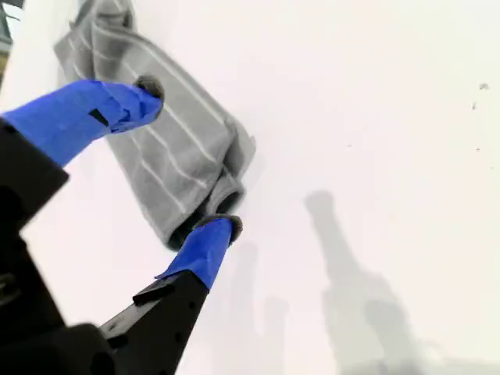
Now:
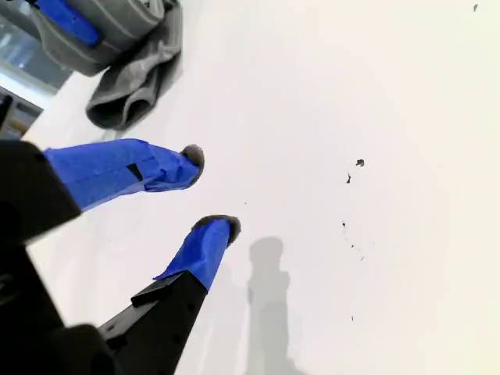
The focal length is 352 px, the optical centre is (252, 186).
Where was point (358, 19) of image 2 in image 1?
out of view
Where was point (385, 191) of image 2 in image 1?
out of view
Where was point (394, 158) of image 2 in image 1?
out of view
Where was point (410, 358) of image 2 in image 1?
out of view
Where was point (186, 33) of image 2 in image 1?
out of view
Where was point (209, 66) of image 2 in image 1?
out of view
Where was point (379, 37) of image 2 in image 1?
out of view
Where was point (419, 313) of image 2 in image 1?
out of view
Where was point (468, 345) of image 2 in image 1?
out of view
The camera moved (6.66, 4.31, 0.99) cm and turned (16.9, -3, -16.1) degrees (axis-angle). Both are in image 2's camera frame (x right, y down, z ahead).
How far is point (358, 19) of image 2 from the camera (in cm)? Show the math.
In image 1: out of view, so can't triangulate
Estimated depth ~ 19.9 cm
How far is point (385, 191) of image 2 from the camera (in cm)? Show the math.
In image 1: out of view, so can't triangulate
Estimated depth ~ 14.2 cm
